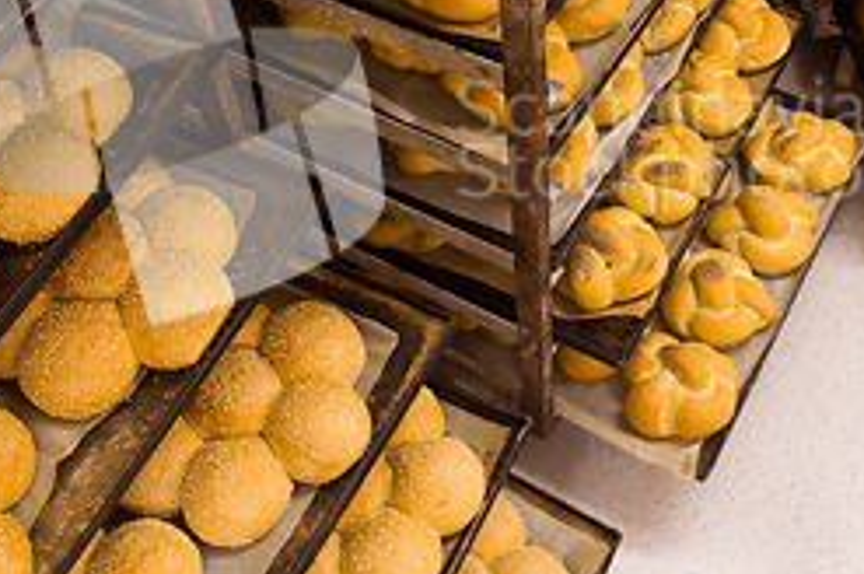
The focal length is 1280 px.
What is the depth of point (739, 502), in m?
1.265
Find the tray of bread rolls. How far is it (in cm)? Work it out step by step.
Position in the image: (715, 299)
Endpoints: (606, 439), (855, 117)
Apparent size = sqrt((855 - 606)^2 + (439 - 117)^2) = 407 px
True size: about 40.2 cm
Distance = focal length * true size / apparent size = 1280 * 40.2 / 407 = 126.4 cm
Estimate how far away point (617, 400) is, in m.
1.243
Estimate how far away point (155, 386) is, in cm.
90.2
